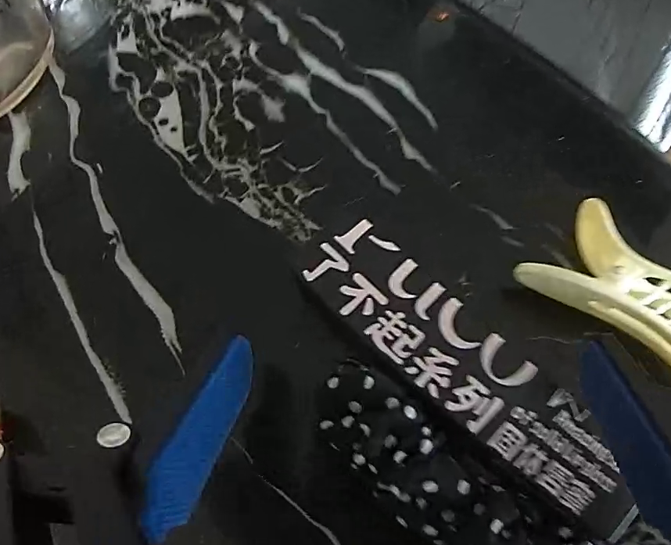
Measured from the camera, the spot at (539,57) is eighteen centimetres away.
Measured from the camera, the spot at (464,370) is twelve centimetres away.
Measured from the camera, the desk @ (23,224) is seventeen centimetres away.
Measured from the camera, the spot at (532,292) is fourteen centimetres away.
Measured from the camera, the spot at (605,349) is ten centimetres away.
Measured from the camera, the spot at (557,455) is eleven centimetres away.
